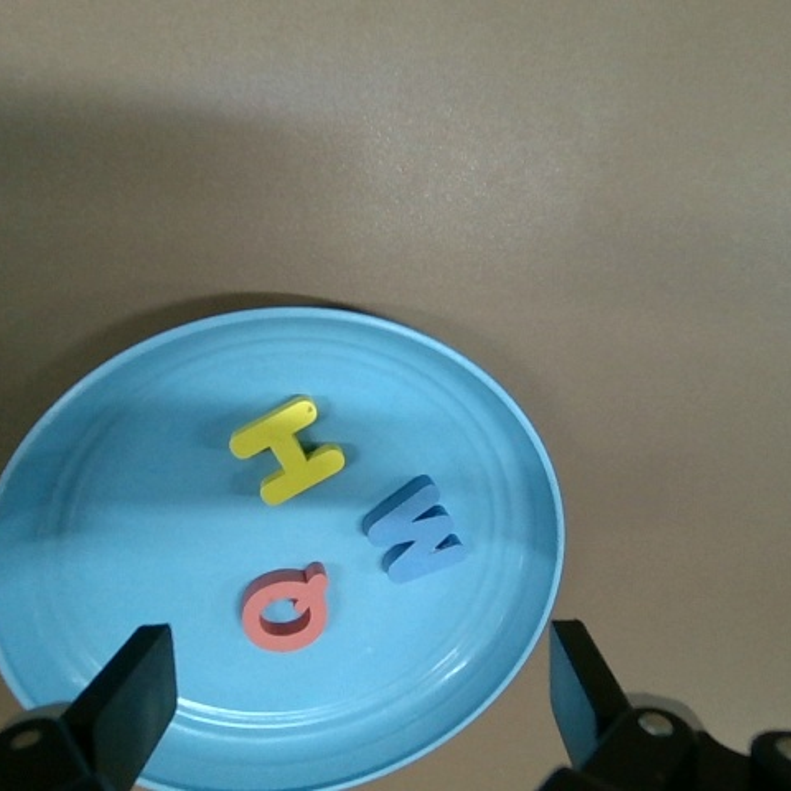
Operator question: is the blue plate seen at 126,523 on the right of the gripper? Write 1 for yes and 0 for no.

0

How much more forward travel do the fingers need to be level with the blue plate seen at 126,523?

roughly 6.1cm

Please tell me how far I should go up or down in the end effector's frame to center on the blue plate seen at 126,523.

0.9cm up

